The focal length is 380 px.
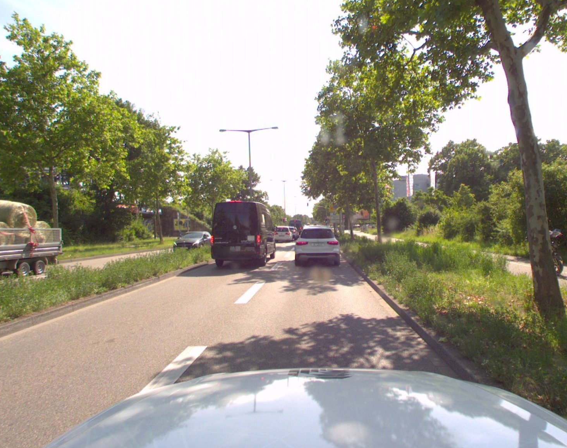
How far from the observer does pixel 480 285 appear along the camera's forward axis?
309 inches

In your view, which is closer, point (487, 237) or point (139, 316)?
point (139, 316)

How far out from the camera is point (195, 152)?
5162 cm

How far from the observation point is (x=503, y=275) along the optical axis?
9.48 meters

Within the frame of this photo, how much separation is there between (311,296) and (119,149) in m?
17.9

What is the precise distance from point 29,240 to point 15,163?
7.66m

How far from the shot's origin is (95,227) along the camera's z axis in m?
46.5

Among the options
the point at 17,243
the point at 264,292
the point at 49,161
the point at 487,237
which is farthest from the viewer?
the point at 487,237

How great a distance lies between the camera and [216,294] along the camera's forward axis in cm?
884

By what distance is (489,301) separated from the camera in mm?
5916

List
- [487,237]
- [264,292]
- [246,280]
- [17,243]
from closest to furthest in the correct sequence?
[264,292], [246,280], [17,243], [487,237]

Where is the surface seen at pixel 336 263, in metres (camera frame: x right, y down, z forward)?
(2.16, 1.56, 14.91)

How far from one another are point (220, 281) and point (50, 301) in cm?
456

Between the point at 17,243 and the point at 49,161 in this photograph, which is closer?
the point at 17,243

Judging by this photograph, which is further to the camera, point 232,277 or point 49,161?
point 49,161

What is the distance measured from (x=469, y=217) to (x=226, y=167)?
34.3 meters

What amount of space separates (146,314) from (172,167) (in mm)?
27779

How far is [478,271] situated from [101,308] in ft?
28.5

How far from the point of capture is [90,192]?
176 ft

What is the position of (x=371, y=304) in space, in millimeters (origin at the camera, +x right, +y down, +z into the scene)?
(1751, 1560, 7279)

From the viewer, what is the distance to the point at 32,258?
567 inches

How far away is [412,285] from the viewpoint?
22.9ft

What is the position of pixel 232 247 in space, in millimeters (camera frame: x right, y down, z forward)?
(-1800, 856, 13955)
